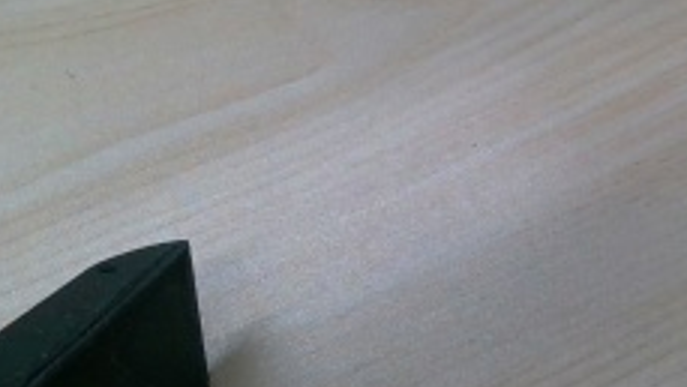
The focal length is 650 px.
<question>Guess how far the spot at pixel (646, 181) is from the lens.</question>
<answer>I'd say 11.0cm.</answer>
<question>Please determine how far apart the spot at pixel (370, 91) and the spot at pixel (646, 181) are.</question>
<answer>5.4cm</answer>
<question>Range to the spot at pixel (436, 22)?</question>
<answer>Roughly 13.2cm from the viewpoint.</answer>
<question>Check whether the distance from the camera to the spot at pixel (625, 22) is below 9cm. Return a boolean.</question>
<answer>false</answer>
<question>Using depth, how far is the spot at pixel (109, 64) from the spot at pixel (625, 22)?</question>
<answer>~10.2cm</answer>
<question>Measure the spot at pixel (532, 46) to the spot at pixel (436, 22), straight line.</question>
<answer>About 2.0cm.</answer>
